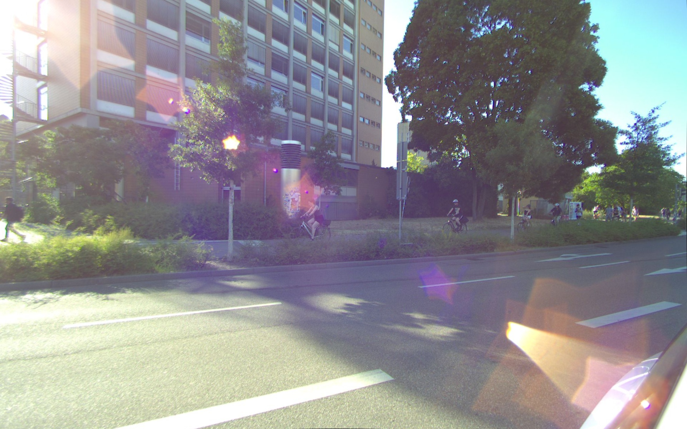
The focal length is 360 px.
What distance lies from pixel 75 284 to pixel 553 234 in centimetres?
1682

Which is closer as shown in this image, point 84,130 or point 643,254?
point 643,254

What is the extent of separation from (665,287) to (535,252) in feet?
19.7

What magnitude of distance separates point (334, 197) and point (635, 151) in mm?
19698

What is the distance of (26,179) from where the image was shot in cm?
3442

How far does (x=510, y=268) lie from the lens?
960cm

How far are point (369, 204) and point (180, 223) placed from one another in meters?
18.9

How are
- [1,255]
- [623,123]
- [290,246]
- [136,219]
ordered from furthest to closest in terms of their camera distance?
[623,123], [136,219], [290,246], [1,255]

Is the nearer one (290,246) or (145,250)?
(145,250)

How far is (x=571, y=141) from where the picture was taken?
25059mm

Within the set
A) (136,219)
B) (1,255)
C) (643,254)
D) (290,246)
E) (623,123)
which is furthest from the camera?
(623,123)

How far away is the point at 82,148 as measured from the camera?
21.9 metres

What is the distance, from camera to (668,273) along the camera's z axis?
344 inches

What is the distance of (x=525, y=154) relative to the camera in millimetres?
14102

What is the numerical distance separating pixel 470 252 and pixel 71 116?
99.1 ft

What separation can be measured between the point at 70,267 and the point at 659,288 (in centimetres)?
1187

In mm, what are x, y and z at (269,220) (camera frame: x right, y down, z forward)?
(-2993, 435, 15285)

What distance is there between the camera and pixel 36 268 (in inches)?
300

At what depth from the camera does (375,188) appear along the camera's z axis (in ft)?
111

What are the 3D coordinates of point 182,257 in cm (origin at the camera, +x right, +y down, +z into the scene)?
(-380, 110, 862)

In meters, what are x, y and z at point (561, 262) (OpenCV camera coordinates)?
(6.73, 1.50, 10.71)

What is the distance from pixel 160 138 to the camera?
1827 cm

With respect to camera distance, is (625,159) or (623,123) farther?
(623,123)
